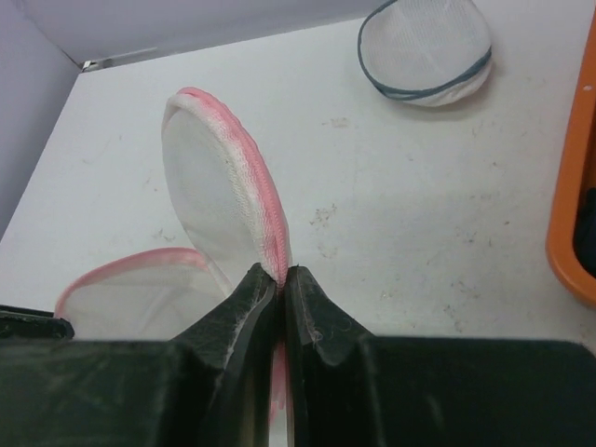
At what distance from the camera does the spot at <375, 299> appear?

approx. 43.6 centimeters

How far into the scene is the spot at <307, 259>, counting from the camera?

approx. 48.3 centimeters

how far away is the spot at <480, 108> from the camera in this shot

approx. 49.7 centimeters

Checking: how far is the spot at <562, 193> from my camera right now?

approx. 31.9 centimeters

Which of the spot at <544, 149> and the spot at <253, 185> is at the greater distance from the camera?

the spot at <544, 149>

